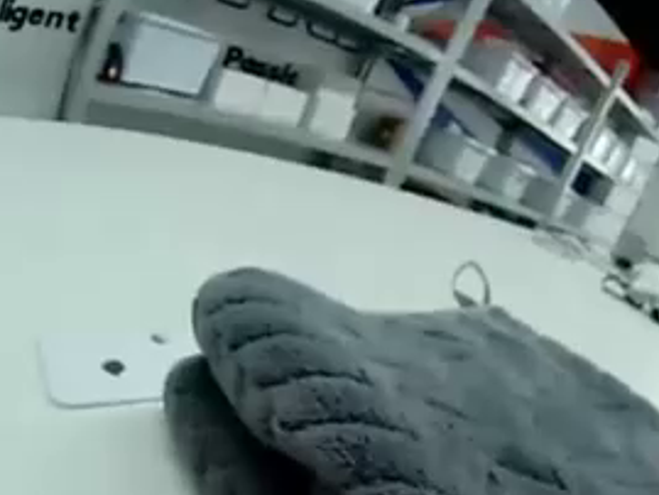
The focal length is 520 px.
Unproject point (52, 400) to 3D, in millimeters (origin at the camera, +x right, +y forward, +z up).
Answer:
(-110, 174, -49)

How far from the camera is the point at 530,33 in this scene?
9.572 feet

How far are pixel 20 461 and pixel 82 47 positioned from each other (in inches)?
90.87

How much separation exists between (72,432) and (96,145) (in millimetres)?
521

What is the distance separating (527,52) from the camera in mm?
3431

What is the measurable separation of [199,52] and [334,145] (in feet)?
2.491

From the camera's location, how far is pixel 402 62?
9.759ft

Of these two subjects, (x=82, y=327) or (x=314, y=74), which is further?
(x=314, y=74)

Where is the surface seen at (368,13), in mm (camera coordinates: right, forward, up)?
(105, 2021, 985)

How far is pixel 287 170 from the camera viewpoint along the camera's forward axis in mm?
844

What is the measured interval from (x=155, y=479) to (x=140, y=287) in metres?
0.150

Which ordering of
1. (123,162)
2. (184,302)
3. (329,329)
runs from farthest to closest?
(123,162)
(184,302)
(329,329)

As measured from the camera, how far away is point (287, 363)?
0.443 ft

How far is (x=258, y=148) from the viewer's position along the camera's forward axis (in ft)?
8.857

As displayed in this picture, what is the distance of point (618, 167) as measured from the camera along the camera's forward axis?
148.23 inches

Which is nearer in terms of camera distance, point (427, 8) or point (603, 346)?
point (603, 346)

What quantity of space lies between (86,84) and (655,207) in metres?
5.496

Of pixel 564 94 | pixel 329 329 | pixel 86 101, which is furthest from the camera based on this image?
pixel 564 94

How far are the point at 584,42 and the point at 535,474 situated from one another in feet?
14.880

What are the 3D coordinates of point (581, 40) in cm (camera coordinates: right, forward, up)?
(193.1, 374.6, 184.8)

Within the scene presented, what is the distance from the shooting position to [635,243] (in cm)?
487.6

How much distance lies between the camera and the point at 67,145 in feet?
1.832

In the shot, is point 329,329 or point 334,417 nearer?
point 334,417
